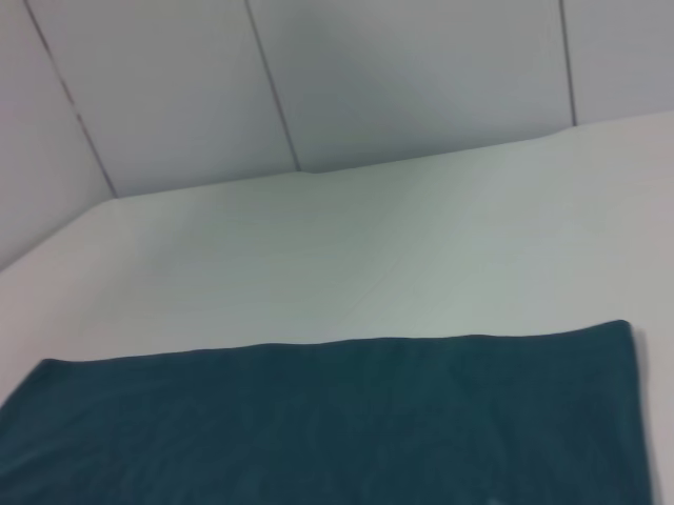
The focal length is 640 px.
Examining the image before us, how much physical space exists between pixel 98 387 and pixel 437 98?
536 millimetres

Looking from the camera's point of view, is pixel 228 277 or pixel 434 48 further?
pixel 434 48

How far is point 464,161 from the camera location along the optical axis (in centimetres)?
80.8

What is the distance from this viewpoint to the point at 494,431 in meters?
0.388

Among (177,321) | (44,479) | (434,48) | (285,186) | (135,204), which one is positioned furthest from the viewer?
(135,204)

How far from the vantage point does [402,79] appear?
2.736 feet

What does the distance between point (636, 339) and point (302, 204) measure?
0.487 meters

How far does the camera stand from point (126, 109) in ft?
3.310

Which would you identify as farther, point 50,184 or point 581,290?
point 50,184

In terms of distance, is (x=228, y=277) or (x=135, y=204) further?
(x=135, y=204)

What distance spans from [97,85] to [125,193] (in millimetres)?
184

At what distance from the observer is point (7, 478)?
1.592 feet

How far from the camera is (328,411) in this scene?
44.8cm

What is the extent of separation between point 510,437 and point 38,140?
34.83 inches

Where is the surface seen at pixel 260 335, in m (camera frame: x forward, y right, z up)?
(0.569, -0.073, -0.072)

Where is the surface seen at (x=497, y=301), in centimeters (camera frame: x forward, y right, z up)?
(51.4, 12.4, -3.7)

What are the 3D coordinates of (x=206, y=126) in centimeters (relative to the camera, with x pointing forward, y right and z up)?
(97.3, -20.7, 19.5)

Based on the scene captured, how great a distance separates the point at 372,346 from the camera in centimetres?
50.3

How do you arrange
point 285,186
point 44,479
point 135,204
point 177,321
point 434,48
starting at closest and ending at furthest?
point 44,479
point 177,321
point 434,48
point 285,186
point 135,204

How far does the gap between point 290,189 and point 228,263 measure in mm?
202

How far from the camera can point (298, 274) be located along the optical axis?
0.657 metres

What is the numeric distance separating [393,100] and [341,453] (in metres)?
0.558

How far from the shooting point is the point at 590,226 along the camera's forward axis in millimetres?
581
